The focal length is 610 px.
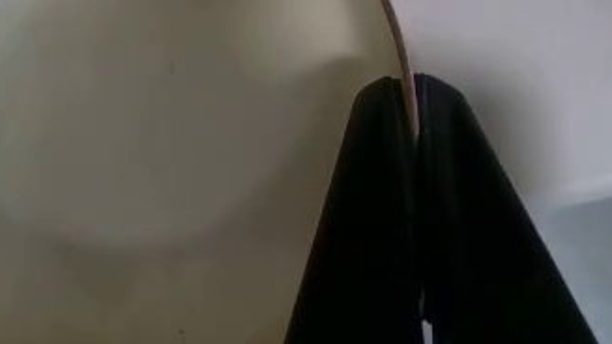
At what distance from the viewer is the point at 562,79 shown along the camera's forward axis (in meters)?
0.154

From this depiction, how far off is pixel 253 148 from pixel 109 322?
0.068 m

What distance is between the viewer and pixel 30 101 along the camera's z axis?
18.9cm

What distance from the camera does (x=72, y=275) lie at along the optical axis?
0.633ft

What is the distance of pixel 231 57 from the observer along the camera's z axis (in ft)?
0.577

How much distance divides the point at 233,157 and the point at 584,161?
0.097 m

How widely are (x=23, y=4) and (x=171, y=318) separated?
0.102 metres

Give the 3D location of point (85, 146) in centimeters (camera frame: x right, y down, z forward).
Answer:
(-6.5, -0.8, 18.9)

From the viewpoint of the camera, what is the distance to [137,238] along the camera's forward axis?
0.623ft

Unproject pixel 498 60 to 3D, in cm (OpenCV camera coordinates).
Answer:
(5.2, -3.0, 15.9)

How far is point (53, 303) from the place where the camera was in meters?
0.192

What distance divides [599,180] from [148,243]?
128 millimetres

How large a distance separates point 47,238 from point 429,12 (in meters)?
0.131

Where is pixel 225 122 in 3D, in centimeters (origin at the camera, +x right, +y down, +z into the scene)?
(-2.3, -1.5, 18.0)

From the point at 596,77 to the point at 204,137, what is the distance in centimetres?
11.0

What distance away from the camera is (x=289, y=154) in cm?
17.6

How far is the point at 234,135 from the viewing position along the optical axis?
0.591 ft

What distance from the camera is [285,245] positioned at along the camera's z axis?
0.589 ft
